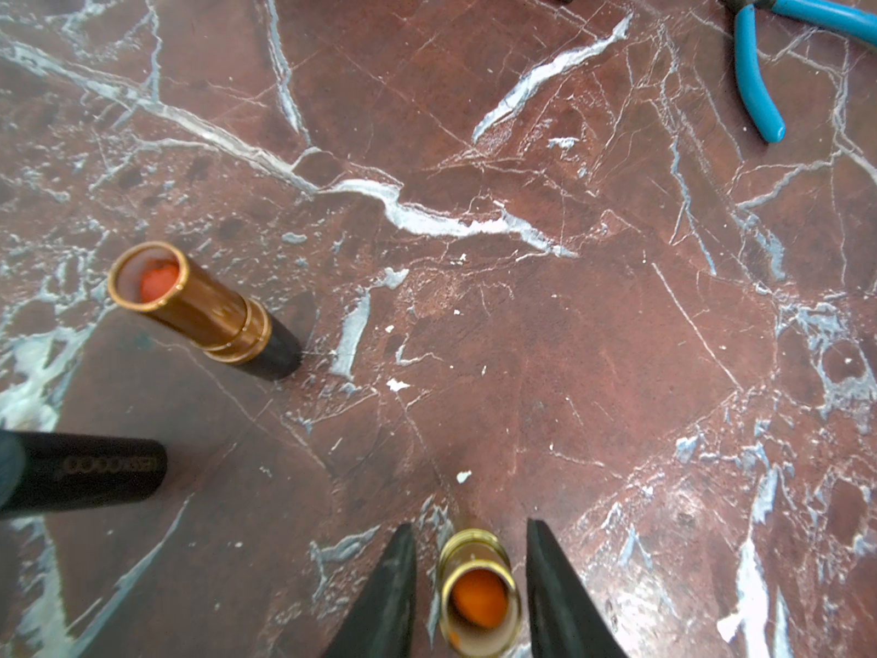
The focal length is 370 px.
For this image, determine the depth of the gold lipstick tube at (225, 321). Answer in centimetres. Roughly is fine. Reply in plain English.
From where the picture was taken, the gold lipstick tube at (225, 321) is about 10 cm away.
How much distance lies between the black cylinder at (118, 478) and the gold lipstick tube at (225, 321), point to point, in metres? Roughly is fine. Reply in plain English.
From the black cylinder at (118, 478) to the gold lipstick tube at (225, 321) it is 0.06 m.
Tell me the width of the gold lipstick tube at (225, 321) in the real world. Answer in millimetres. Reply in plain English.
The width across the gold lipstick tube at (225, 321) works out to 16 mm.
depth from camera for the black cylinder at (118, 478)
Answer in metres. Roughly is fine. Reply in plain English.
The camera is separated from the black cylinder at (118, 478) by 0.11 m.
